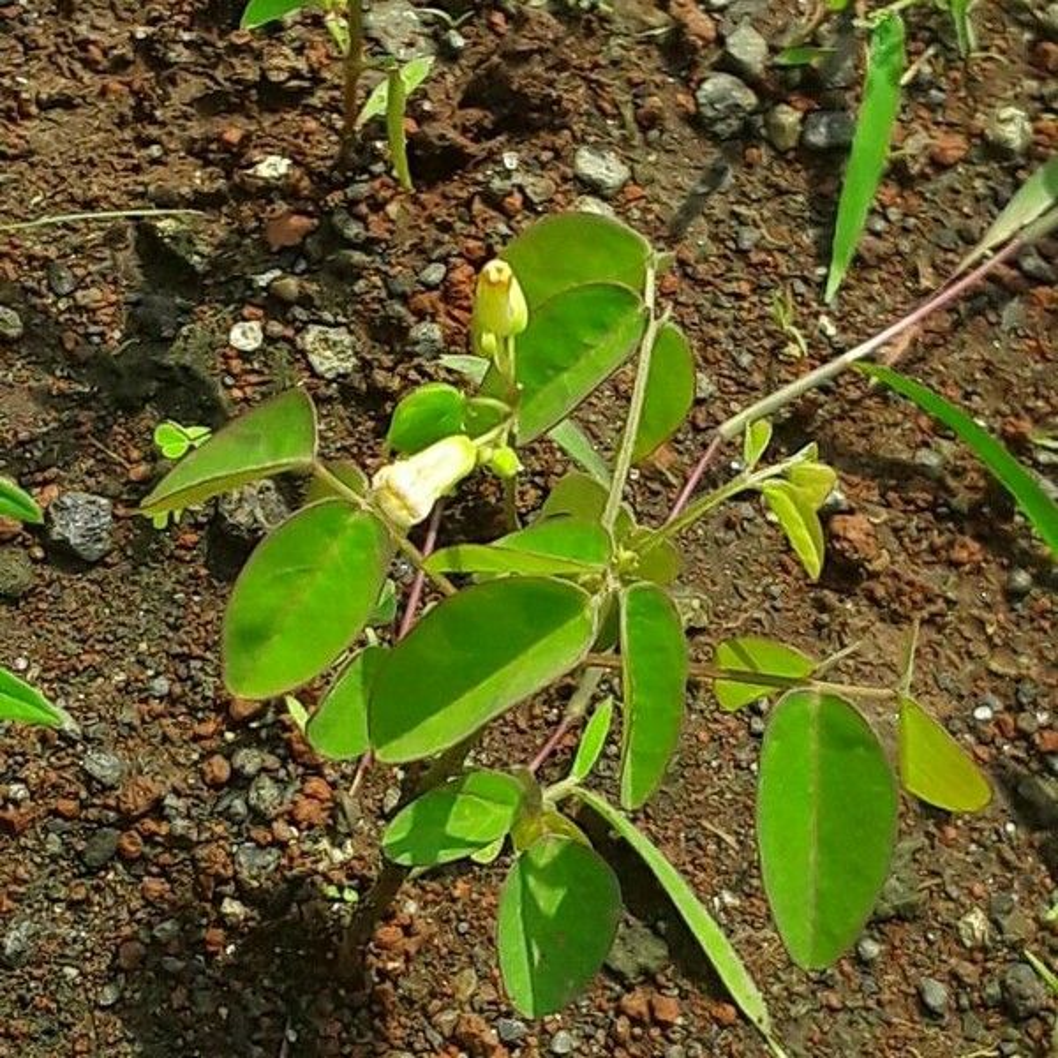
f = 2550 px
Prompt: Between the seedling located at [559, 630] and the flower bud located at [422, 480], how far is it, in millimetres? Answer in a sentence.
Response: The real-world distance between the flower bud located at [422, 480] and the seedling located at [559, 630] is approximately 27 mm.

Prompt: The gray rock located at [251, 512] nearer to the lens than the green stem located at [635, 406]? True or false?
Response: False.

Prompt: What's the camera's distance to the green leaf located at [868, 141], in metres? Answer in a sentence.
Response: The camera is separated from the green leaf located at [868, 141] by 0.500 m.

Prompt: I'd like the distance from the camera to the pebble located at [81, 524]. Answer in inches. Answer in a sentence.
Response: The pebble located at [81, 524] is at a depth of 18.6 in.

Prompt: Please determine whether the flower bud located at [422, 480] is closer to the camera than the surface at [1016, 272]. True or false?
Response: True.

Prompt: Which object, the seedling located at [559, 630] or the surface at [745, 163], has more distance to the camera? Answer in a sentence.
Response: Of the two, the seedling located at [559, 630] and the surface at [745, 163], the farther is the surface at [745, 163].

